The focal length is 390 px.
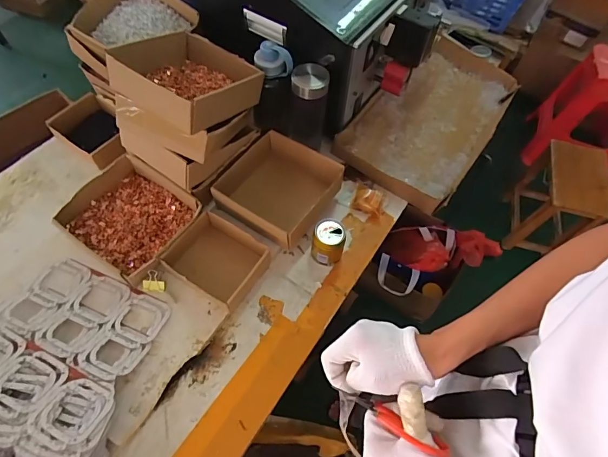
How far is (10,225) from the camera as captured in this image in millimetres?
779

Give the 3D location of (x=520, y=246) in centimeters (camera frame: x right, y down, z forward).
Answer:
(80.6, 6.8, 144.5)

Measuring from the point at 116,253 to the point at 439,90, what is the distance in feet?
2.804

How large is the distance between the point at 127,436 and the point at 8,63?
1933mm

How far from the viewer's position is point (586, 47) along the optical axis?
63.62 inches

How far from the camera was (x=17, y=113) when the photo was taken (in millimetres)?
1148

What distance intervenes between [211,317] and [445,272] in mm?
811

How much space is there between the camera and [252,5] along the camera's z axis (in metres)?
0.744

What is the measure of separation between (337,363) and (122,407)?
42.1 cm

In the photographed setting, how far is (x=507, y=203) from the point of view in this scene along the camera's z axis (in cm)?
164.7

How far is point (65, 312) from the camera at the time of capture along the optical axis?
67.7 cm

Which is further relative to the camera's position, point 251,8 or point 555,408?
point 251,8

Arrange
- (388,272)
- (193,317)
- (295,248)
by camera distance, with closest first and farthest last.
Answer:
(193,317)
(295,248)
(388,272)

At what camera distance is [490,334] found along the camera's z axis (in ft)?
1.251

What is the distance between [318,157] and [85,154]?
0.514 meters

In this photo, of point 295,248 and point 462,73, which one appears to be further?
point 462,73

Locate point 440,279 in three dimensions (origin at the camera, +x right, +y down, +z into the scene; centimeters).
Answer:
(43.8, 16.2, 124.2)

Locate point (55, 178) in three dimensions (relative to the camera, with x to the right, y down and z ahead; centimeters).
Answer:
(-54.5, -10.9, 85.2)

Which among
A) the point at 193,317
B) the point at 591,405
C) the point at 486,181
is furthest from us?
the point at 486,181

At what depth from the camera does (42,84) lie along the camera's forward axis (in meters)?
1.729

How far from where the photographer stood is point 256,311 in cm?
73.4

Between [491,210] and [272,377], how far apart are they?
1356 mm

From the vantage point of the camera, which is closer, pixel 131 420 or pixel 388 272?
pixel 131 420
